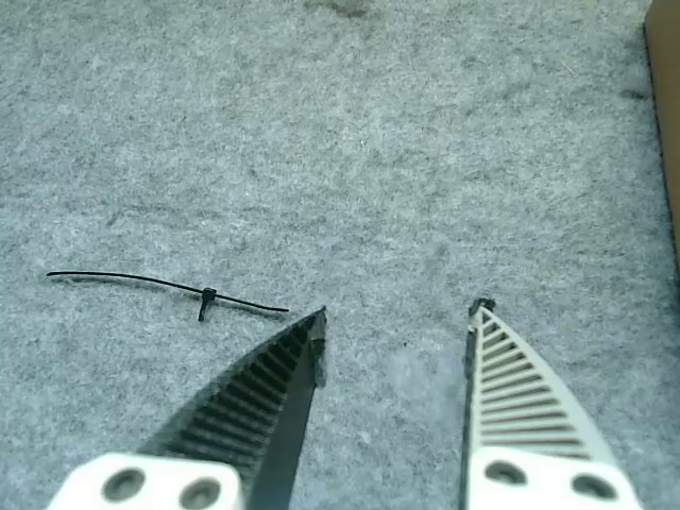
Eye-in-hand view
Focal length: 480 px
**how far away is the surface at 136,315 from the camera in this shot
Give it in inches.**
8.0 inches

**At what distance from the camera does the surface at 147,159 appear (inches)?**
8.9 inches

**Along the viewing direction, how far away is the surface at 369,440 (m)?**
0.177 metres

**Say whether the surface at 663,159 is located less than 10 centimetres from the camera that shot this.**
no

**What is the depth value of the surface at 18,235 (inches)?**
8.8 inches

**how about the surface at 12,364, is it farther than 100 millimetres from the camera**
yes

